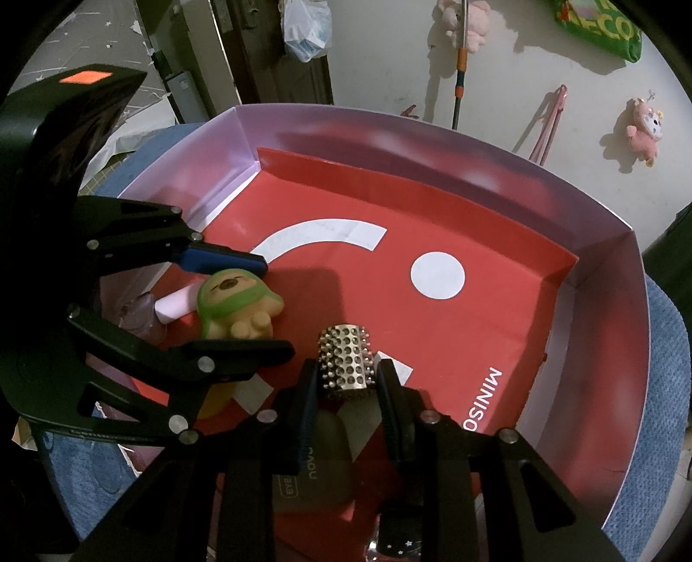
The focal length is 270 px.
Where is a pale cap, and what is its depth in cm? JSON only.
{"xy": [173, 305], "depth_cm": 14.4}
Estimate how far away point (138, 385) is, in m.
0.131
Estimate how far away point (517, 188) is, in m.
0.115
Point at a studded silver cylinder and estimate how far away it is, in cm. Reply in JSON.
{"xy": [346, 361], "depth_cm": 11.1}
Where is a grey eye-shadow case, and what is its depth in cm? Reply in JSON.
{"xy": [303, 480], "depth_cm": 9.1}
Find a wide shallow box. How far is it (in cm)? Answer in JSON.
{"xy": [433, 143], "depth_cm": 12.7}
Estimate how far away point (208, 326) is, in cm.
11.5
